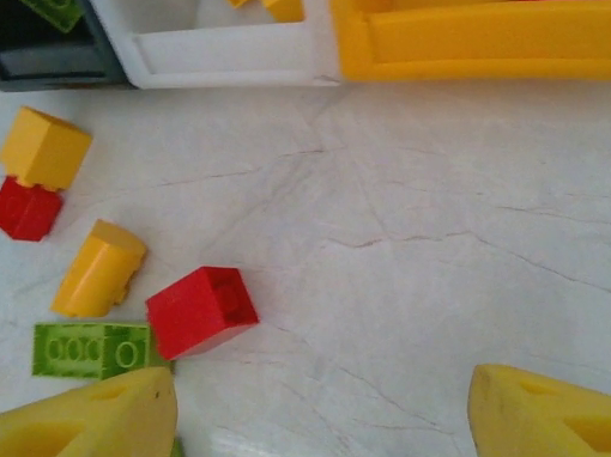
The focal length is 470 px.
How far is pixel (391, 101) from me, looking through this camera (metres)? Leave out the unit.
0.227
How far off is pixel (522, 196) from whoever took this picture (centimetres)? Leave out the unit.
19.8
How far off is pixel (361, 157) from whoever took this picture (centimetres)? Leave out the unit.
23.0
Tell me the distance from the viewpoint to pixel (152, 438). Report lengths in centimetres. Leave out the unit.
8.4
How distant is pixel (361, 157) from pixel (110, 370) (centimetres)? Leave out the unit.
17.2
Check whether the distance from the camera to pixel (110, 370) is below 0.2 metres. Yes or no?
No
